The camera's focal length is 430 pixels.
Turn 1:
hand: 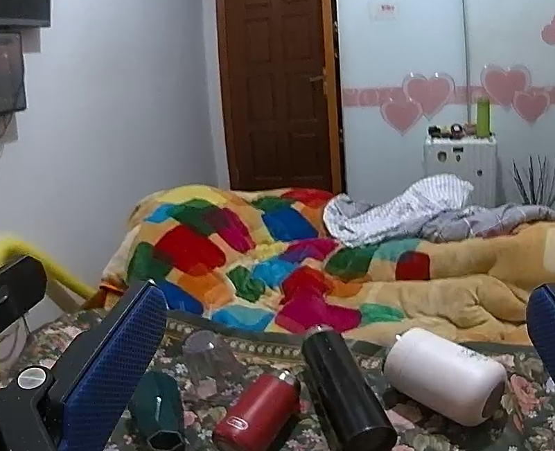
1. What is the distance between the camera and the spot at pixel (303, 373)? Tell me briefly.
Approximately 56 centimeters.
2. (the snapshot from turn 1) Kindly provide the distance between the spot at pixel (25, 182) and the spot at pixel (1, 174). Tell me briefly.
~13 centimeters
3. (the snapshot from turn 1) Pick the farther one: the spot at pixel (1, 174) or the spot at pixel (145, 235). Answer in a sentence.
The spot at pixel (1, 174) is the more distant one.
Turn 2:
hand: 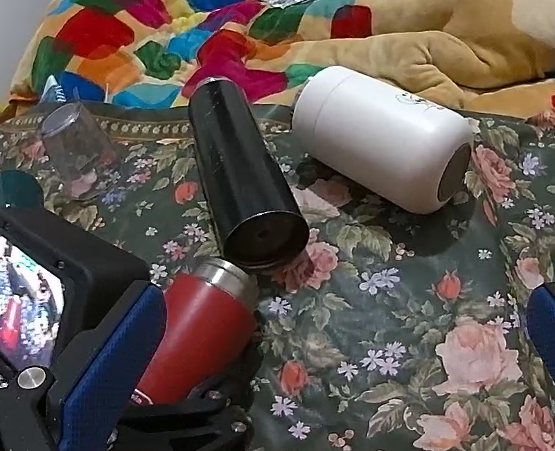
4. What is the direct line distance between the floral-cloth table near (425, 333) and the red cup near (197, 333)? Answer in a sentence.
I'd say 14 centimeters.
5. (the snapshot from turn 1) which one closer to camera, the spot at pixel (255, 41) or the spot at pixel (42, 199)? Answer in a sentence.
I'd say the spot at pixel (42, 199).
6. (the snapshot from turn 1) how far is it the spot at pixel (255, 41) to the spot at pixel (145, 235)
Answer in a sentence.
They're about 219 centimeters apart.
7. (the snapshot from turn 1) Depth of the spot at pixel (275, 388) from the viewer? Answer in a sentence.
The camera is 47 centimeters from the spot at pixel (275, 388).
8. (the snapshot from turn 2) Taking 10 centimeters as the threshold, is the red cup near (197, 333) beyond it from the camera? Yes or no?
yes
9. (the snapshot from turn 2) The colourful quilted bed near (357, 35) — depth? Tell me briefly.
About 72 centimeters from the camera.
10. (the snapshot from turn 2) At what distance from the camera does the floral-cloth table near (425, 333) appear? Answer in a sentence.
The camera is 26 centimeters from the floral-cloth table near (425, 333).
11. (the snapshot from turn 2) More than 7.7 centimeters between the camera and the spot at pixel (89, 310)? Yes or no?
yes
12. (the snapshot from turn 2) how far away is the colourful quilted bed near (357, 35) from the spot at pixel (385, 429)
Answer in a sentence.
That's roughly 68 centimeters.
